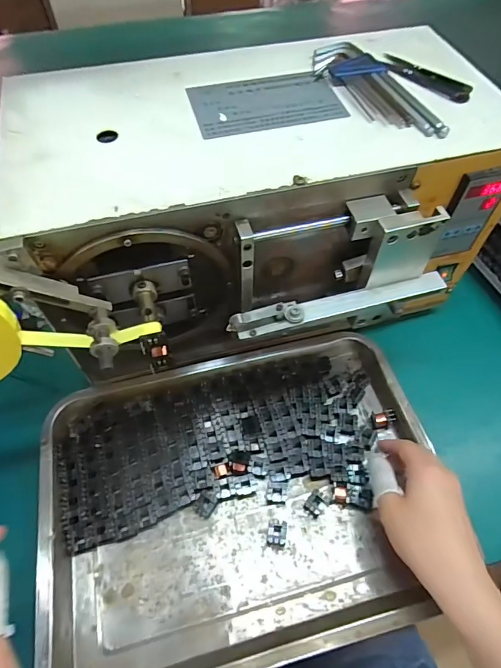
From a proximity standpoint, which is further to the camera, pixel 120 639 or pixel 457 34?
pixel 457 34

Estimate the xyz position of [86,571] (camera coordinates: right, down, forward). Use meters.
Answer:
(-0.151, 0.219, 0.387)

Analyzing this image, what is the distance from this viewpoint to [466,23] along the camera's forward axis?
110.2 cm

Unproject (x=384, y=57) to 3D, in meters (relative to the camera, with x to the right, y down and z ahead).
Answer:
(0.133, -0.275, 0.417)

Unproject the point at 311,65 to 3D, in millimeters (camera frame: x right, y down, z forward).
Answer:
(59, -257, 402)

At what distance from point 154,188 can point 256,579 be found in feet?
1.156

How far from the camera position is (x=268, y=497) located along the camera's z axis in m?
0.426

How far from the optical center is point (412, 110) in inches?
14.03

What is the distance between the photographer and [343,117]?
1.186 ft

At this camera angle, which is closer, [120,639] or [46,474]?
[120,639]

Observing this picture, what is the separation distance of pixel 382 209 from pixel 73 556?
1.354 feet

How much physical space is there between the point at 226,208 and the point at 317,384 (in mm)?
242

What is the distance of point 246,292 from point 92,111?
0.199m

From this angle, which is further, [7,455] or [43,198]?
[7,455]

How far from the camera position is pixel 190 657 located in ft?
1.155

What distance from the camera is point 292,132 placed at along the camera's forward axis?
1.151 ft

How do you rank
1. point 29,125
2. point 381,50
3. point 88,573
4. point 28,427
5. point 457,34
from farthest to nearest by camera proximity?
point 457,34, point 28,427, point 381,50, point 88,573, point 29,125

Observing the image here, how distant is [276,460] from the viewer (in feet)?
1.425

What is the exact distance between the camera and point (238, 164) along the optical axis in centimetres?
32.5

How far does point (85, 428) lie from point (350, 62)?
444 mm

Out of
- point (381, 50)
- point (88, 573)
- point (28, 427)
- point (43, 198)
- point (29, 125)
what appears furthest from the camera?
point (28, 427)

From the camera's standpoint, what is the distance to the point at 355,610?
0.370 metres

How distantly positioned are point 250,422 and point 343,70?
35.5 cm
